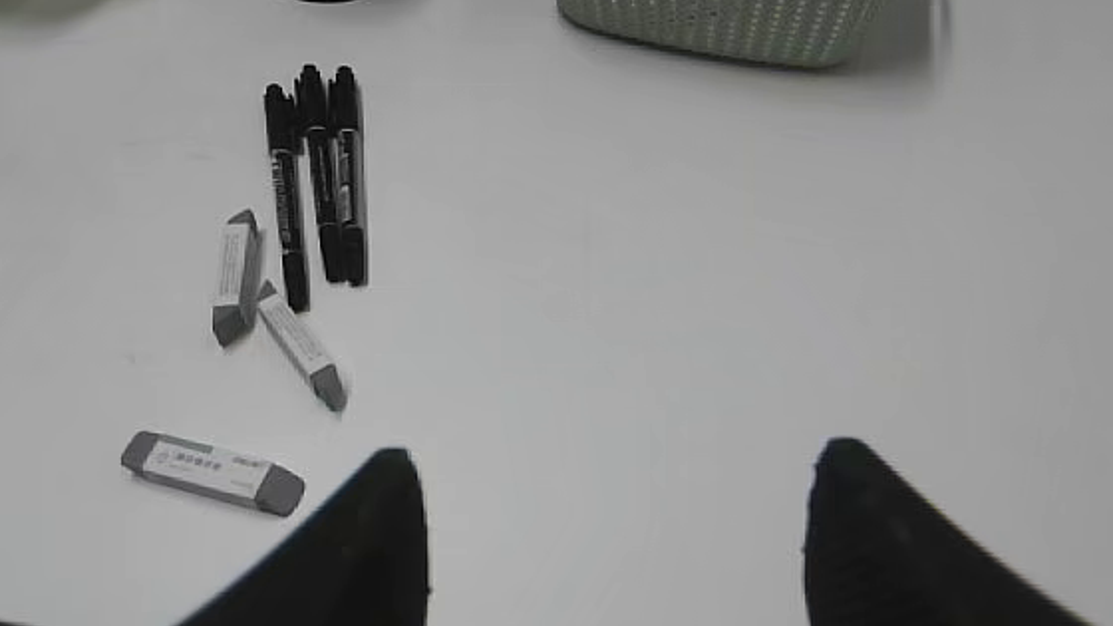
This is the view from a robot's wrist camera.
- As a diptych made by cutting this image in two, which panel omits the eraser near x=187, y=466, right or left?
= right
- With the gripper at the image centre, which of its sides is more likely to bump the eraser, left or right?
= left
